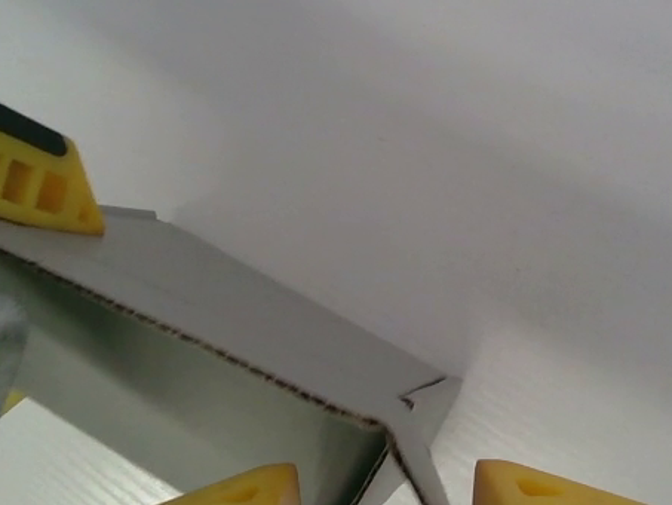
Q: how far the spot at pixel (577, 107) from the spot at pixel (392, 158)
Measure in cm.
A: Approx. 7.7 centimeters
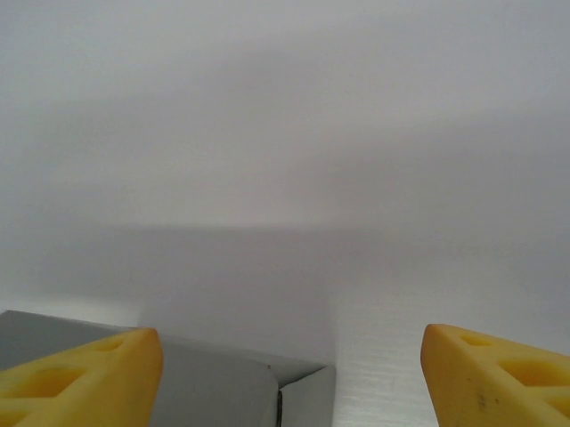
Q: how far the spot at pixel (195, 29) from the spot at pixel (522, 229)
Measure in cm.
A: Approx. 33.2 centimeters
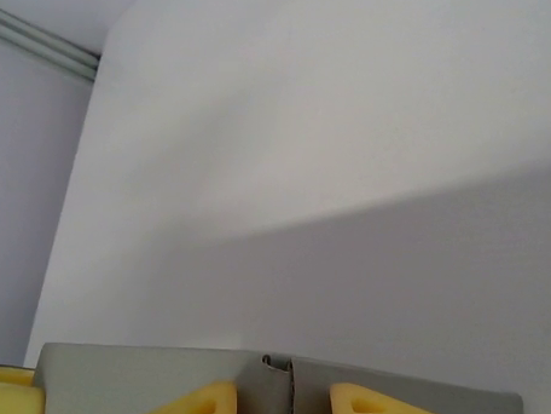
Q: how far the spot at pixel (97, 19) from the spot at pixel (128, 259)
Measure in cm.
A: Approx. 40.9 centimeters
